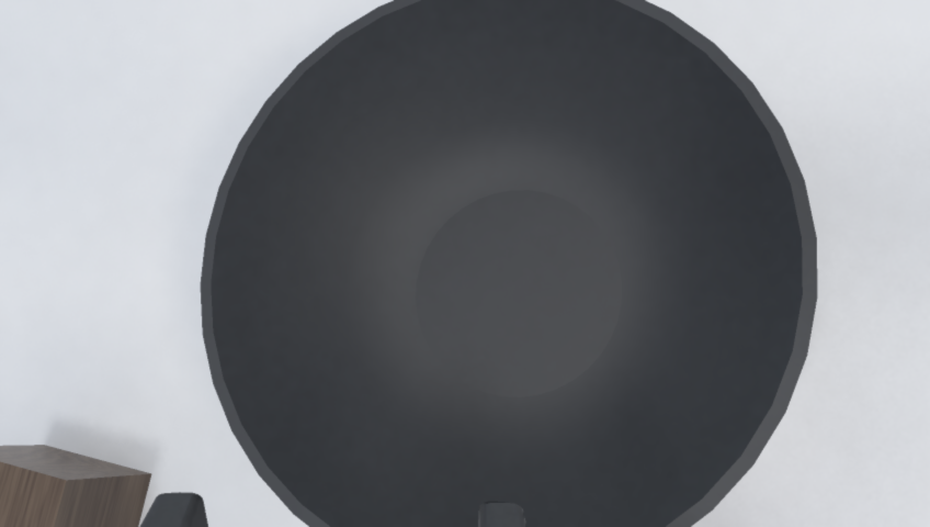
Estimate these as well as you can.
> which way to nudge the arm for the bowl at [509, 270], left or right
right
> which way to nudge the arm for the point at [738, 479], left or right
right
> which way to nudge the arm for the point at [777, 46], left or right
right
